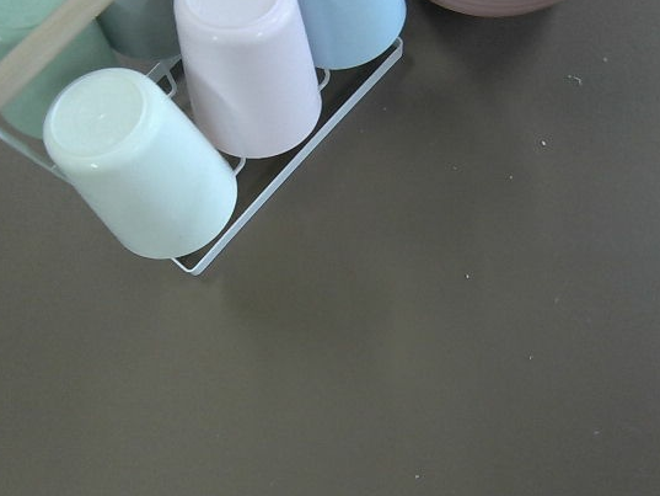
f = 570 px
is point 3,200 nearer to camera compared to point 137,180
nope

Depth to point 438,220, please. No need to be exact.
15 in

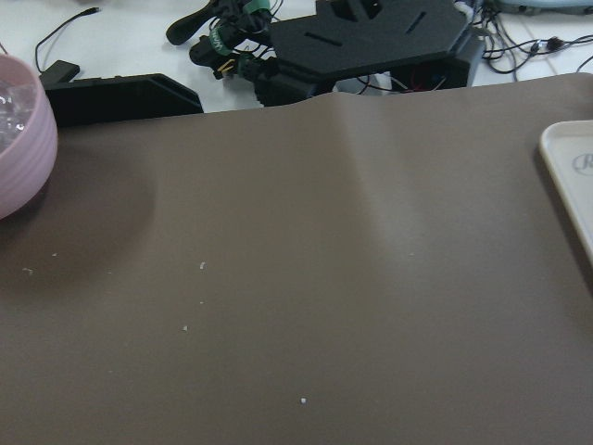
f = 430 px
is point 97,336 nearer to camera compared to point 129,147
yep

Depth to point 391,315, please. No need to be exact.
14 in

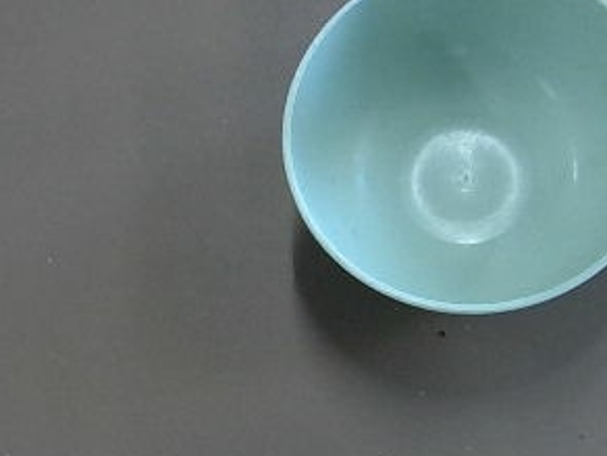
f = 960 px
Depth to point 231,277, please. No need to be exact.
16 in

